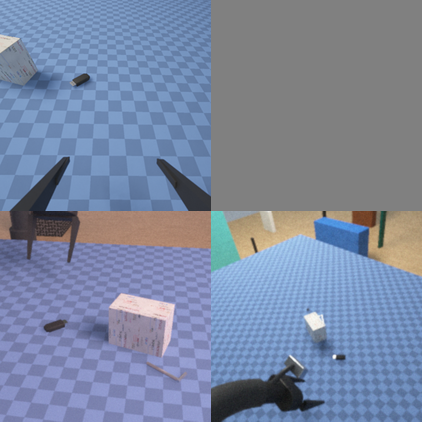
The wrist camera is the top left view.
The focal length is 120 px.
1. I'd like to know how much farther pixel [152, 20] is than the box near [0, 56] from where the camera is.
About 276 millimeters.
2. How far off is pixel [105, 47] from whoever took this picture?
I'd say 357 millimeters.
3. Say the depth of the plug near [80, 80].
It's 262 millimeters away.
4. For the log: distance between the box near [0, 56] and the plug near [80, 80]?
approx 143 millimeters
